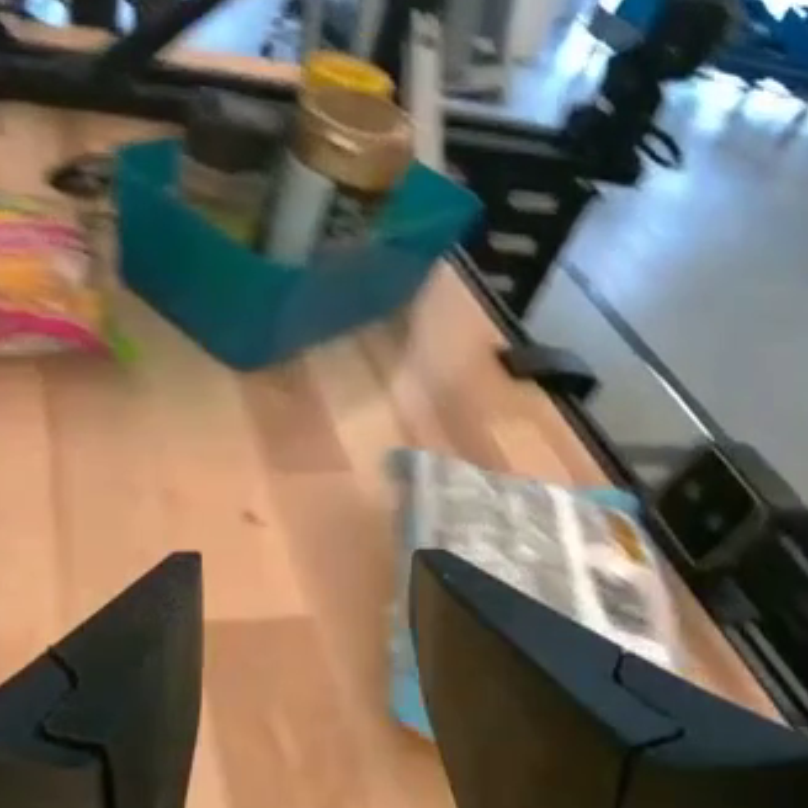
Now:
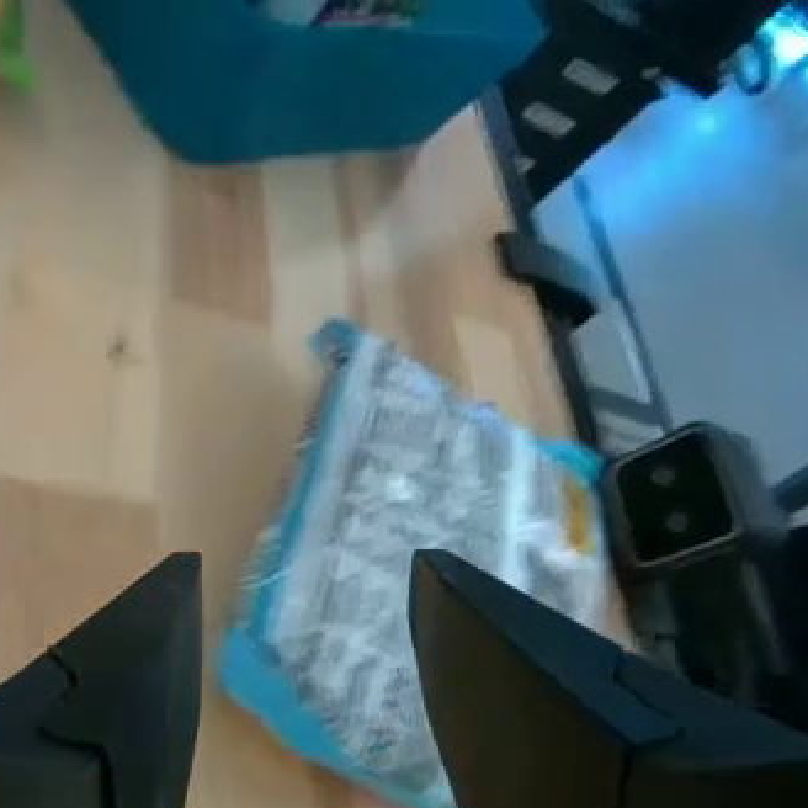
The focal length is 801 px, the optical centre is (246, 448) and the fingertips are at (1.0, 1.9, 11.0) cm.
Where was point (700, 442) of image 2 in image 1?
[710, 456]
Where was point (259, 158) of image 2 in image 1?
[300, 353]
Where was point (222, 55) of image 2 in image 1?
[257, 295]
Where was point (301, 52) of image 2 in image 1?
[310, 276]
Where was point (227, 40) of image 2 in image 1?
[258, 285]
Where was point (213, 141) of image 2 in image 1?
[263, 353]
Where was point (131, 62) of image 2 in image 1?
[191, 319]
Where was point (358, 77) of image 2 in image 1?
[353, 276]
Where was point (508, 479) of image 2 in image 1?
[559, 523]
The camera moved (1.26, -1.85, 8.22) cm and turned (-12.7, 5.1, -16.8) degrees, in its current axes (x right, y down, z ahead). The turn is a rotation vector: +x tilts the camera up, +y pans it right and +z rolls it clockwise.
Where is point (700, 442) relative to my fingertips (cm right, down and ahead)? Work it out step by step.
Same point in image 1: (710, 456)
Lens distortion: small
Corrected for the turn = (710, 456) rotated by (12.7, -5.1, 16.8) degrees = (626, 402)
Disparity in x = 626 − 700 = -74 px
Pixels from centre = 626 − 246 = 380 px
Depth = (focal length × move right − pixels from centre × move ahead) ÷ disparity = (801 × 1.26 − 380 × 8.22) ÷ (-74) = (1009.26 − 3123.6) ÷ (-74) = -2114.34 ÷ (-74) = 28.6 cm
Right of the camera = (x − centre x) × depth ÷ focal length = (700 − 246) × 28.6 ÷ 801 = 16.2 cm
Down from the camera = (y − centre y) × depth ÷ focal length = (442 − 448) × 28.6 ÷ 801 = -0.2 cm
Offset = (right, down, depth) − fingertips = (16.2, -0.2, 28.6) − (1.0, 1.9, 11.0) = (15.2, -2.1, 17.6) cm
Between the fingers? no
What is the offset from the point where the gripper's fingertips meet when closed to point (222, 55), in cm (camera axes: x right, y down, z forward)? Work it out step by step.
Same point in image 1: (257, 295)
Lens distortion: too large to triangulate
Depth ≈ 26.1 cm
Right of the camera = (x − centre x) × depth ÷ focal length = (222 − 246) × 26.1 ÷ 801 = -0.8 cm
Down from the camera = (y − centre y) × depth ÷ focal length = (55 − 448) × 26.1 ÷ 801 = -12.8 cm
Offset = (right, down, depth) − fingertips = (-0.8, -12.8, 26.1) − (1.0, 1.9, 11.0) = (-1.8, -14.7, 15.1) cm
Between the fingers? no
